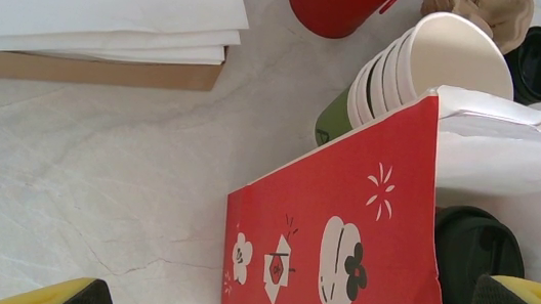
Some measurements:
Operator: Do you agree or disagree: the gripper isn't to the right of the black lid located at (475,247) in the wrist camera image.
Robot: agree
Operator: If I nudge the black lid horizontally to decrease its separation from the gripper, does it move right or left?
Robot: left
